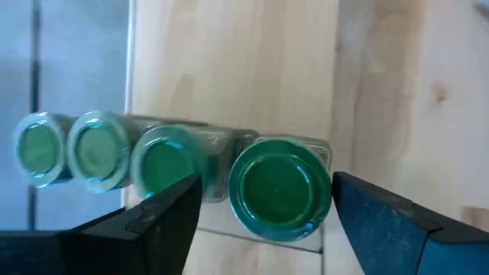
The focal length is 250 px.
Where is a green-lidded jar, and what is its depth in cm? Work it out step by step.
Pixel: (279, 176)
Edge pixels: (279, 136), (279, 241)
Size in pixels = 241 − 136 = 105 px
Actual size ≈ 4.3 cm
Distance = focal length × actual size / size in pixels = 250 × 4.3 / 105 = 10.2 cm
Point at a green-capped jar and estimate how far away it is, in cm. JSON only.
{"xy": [180, 150], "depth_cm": 11.5}
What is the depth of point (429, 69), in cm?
21.3
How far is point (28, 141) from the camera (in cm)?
14.5
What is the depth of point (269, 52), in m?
0.21
